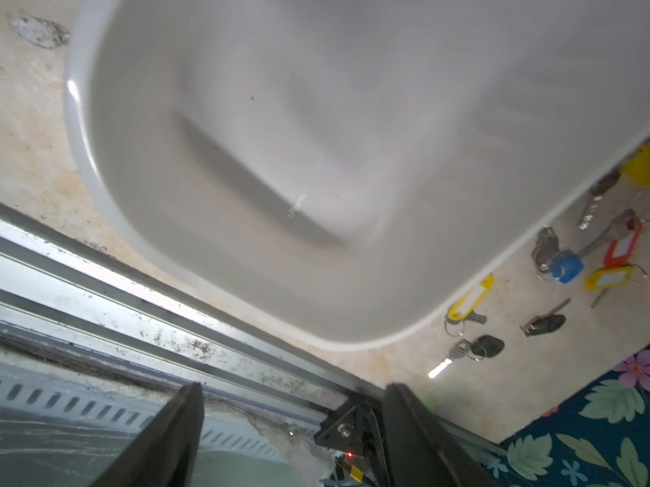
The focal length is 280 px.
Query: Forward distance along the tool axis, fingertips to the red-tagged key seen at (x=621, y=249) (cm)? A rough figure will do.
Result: ~18 centimeters.
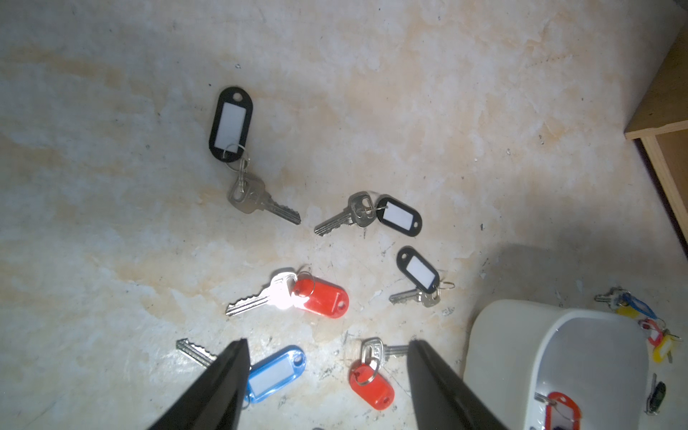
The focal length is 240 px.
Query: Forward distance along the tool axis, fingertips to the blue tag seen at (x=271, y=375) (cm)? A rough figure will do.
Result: ~4 centimeters.
